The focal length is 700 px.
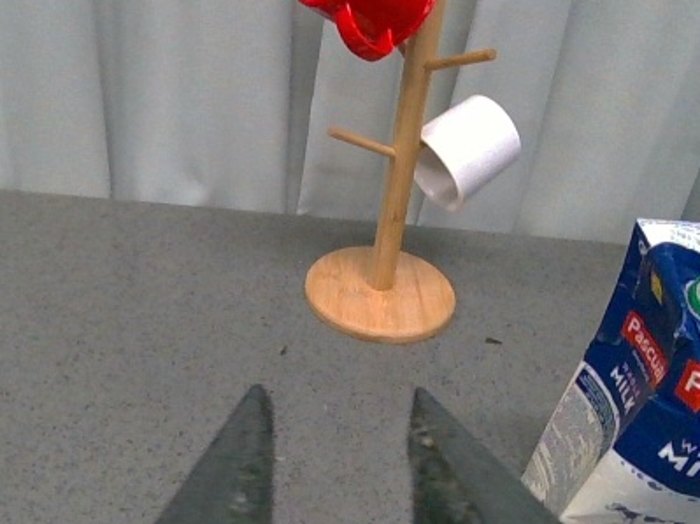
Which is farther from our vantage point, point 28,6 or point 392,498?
point 28,6

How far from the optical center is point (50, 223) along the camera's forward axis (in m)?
0.66

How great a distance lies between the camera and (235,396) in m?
0.49

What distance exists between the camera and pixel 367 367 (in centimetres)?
54.2

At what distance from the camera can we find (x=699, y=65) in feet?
2.19

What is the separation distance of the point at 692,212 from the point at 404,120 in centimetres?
39.9

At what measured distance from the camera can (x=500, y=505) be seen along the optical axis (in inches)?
2.98

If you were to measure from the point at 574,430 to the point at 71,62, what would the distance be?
21.17 inches

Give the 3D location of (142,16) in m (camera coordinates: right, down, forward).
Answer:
(-0.190, -0.226, 0.631)

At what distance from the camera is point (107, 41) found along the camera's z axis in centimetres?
64.9

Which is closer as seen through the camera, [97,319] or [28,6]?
[97,319]

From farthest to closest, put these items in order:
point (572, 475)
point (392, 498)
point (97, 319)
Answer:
point (97, 319)
point (392, 498)
point (572, 475)

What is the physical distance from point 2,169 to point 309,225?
328mm

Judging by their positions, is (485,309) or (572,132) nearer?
(485,309)

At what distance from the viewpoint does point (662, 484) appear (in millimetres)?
334

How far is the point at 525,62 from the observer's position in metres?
0.65

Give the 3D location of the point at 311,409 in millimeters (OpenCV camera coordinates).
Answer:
(-28, 104, 494)

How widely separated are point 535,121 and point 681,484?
424 millimetres

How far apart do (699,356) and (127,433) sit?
333mm

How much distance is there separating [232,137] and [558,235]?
0.35 meters

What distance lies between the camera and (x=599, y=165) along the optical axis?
718 millimetres

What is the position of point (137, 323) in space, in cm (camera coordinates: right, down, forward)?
(-17.2, 5.0, 55.0)

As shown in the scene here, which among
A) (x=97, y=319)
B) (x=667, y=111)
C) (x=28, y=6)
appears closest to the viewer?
(x=97, y=319)
